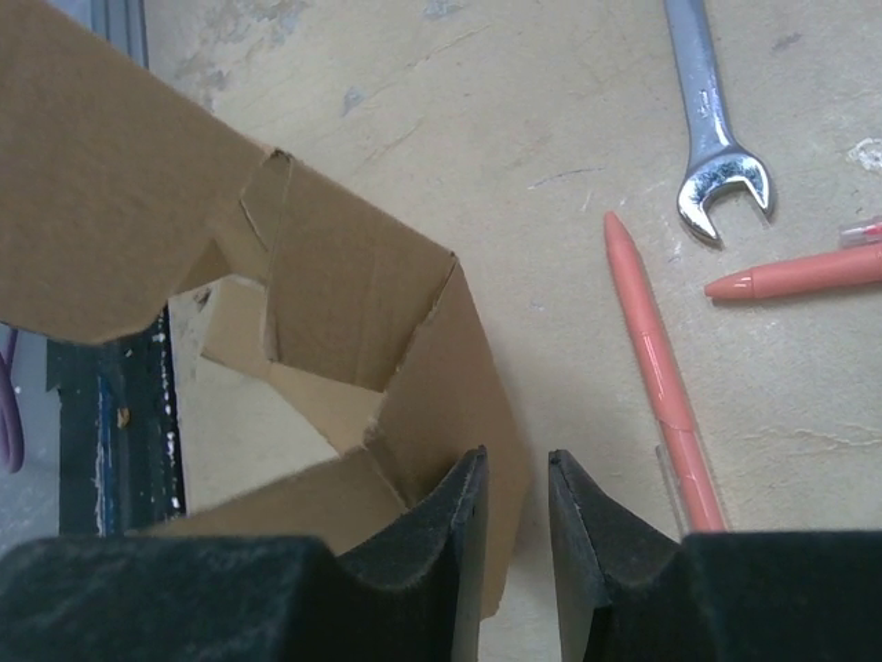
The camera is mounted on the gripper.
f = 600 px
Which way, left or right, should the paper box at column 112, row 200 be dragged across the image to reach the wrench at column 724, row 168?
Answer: Right
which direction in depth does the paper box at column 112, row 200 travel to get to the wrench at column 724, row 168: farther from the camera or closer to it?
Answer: Farther
